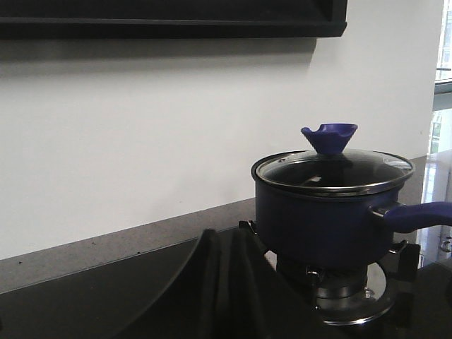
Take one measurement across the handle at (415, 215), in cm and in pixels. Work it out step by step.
Real size ≈ 2.2 cm
Edges: (415, 205), (417, 229)
Size in the image = sqrt((417 - 415)^2 + (229 - 205)^2) = 24 px
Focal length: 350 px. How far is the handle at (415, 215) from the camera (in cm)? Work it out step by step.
Depth = focal length * real size / size in the image = 350 * 2.2 / 24 = 32.1 cm
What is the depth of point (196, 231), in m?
0.572
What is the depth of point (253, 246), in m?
0.097
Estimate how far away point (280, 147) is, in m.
0.692
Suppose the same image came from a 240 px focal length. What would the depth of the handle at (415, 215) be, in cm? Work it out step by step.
Depth = focal length * real size / size in the image = 240 * 2.2 / 24 = 22.0 cm
